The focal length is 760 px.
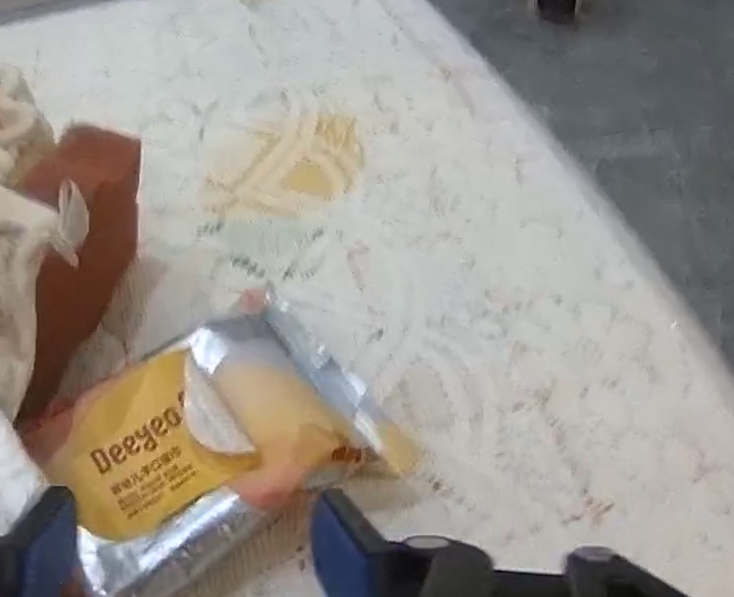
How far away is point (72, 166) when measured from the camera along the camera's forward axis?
25.6cm

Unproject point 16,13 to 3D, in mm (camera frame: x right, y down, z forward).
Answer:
(-754, -652, 1498)

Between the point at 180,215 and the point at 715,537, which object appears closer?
the point at 715,537

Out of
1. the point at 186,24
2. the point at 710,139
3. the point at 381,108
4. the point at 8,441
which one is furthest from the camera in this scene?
the point at 710,139

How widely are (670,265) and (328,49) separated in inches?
25.23

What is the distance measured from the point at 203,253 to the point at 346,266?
61 mm

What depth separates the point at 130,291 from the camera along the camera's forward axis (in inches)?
11.95

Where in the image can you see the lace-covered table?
[461, 247]

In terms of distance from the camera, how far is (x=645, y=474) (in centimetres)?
25.1

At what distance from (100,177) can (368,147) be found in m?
0.16

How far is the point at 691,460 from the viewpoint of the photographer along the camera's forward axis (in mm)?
256

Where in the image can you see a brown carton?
[85, 238]

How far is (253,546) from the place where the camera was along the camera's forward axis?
22.8 cm

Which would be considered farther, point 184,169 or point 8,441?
point 184,169

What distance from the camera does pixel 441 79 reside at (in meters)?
0.43

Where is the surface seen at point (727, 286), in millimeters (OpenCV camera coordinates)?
(466, -18, 903)

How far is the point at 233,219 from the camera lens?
33.6cm

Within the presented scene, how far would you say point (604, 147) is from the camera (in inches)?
43.37

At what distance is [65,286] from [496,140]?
0.23m
